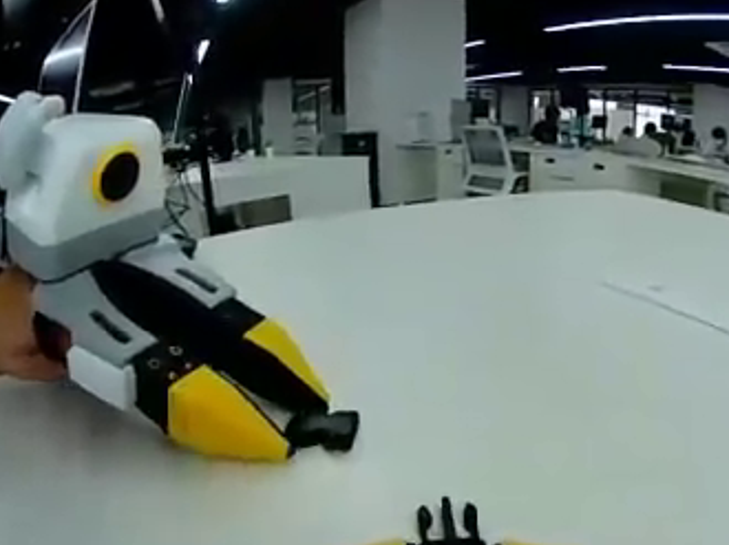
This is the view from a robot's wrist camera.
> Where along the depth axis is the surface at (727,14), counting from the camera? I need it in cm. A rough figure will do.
290
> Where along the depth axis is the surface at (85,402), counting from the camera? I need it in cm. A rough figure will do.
22
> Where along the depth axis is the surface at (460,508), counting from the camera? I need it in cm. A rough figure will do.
13
